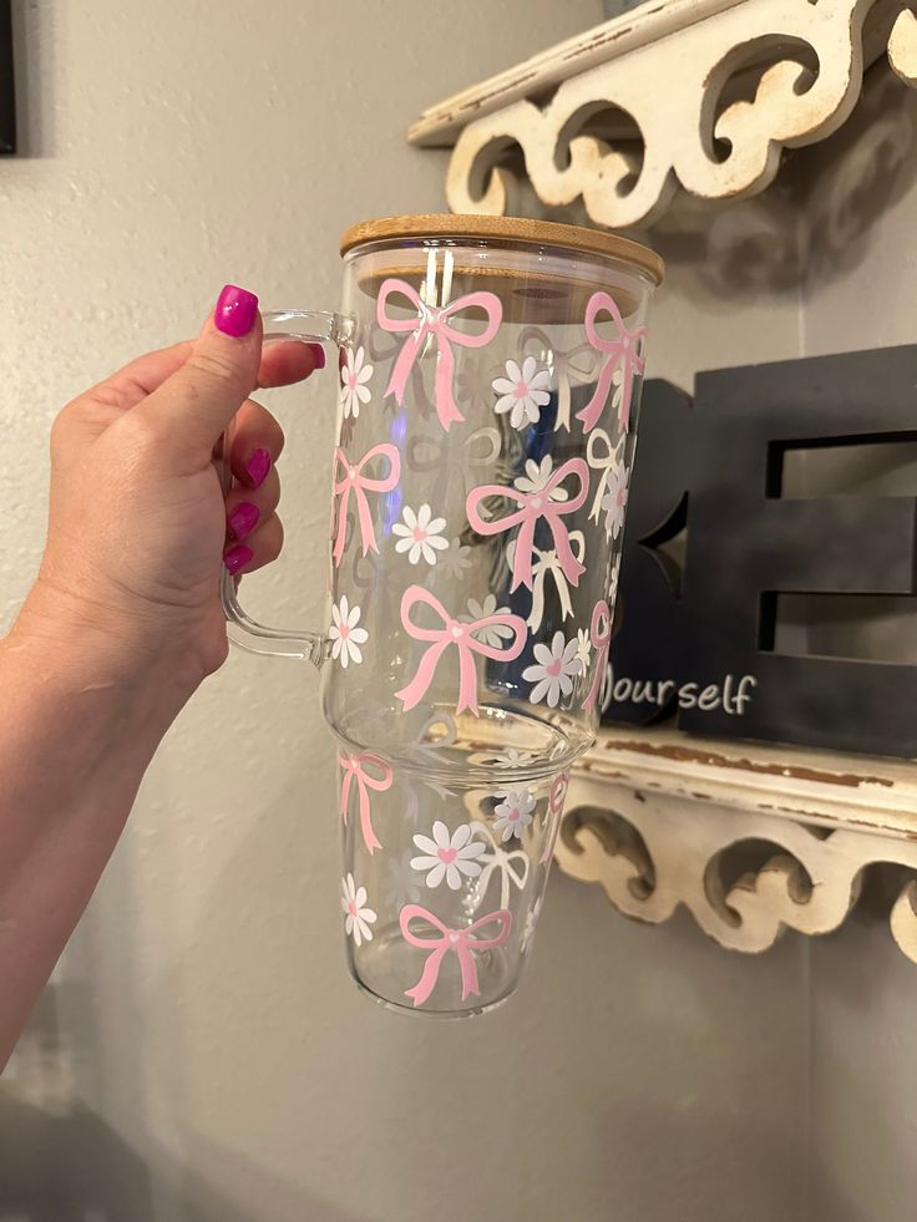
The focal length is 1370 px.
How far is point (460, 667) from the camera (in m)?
0.404
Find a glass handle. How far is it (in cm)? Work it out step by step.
Location: (229, 592)
Opposite edges: (262, 652), (297, 310)
Size in the image = sqrt((297 - 262)^2 + (652 - 310)^2) = 344 px
Physical size ≈ 10.9 cm
Distance = focal length * physical size / size in the image = 1370 * 10.9 / 344 = 43.4 cm
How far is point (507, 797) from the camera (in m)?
0.425
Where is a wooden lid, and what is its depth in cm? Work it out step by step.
Location: (510, 236)
Opposite edges: (345, 231), (662, 260)
Size in the image = sqrt((662 - 345)^2 + (260 - 231)^2) = 318 px
Physical size ≈ 9.0 cm
Distance = focal length * physical size / size in the image = 1370 * 9.0 / 318 = 38.8 cm
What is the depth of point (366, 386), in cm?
41.1
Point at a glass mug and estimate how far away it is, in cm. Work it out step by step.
Location: (466, 577)
Opposite edges: (429, 1013), (497, 222)
Size in the image = sqrt((497 - 429)^2 + (1013 - 222)^2) = 794 px
Physical size ≈ 23.6 cm
Distance = focal length * physical size / size in the image = 1370 * 23.6 / 794 = 40.7 cm
